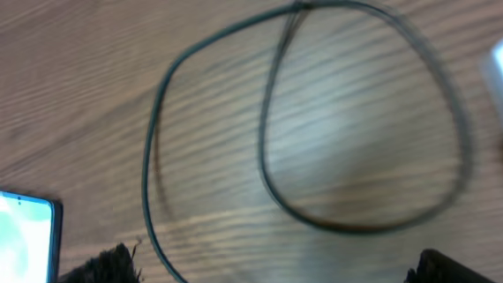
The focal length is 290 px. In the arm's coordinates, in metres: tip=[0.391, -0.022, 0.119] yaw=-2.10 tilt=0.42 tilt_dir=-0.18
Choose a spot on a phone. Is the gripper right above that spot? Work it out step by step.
Phone: pixel (26, 242)
Spot straight below the gripper: (305, 195)
Offset right in the picture ~ -0.255 m
Offset up in the picture ~ -0.051 m
Picture right, in the arm's axes = (cos(yaw), sin(yaw)) = (cos(-2.10), sin(-2.10)) = (-0.505, -0.863)
Picture up, in the arm's axes = (-sin(yaw), cos(yaw)) = (0.863, -0.505)
Move = offset right * picture right + offset up * picture up = -0.255 * (-0.505, -0.863) + (-0.051) * (0.863, -0.505) = (0.085, 0.246) m
New position = tip + move = (0.391, -0.022) + (0.085, 0.246) = (0.476, 0.224) m
Distance to move = sqrt(0.085**2 + 0.246**2) = 0.260 m
Lined up (within 0.02 m)? 0.260 >= 0.02, so no
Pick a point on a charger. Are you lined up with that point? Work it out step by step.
Charger: pixel (354, 228)
Spot straight below the gripper: (305, 195)
Offset right in the picture ~ 0.038 m
Offset up in the picture ~ -0.025 m
Picture right, in the arm's axes = (cos(yaw), sin(yaw)) = (cos(-2.10), sin(-2.10)) = (-0.505, -0.863)
Picture up, in the arm's axes = (-sin(yaw), cos(yaw)) = (0.863, -0.505)
Move = offset right * picture right + offset up * picture up = 0.038 * (-0.505, -0.863) + (-0.025) * (0.863, -0.505) = (-0.041, -0.020) m
New position = tip + move = (0.391, -0.022) + (-0.041, -0.020) = (0.350, -0.042) m
Distance to move = sqrt((-0.041)**2 + (-0.020)**2) = 0.046 m
Lined up (within 0.02 m)? 0.046 >= 0.02, so no
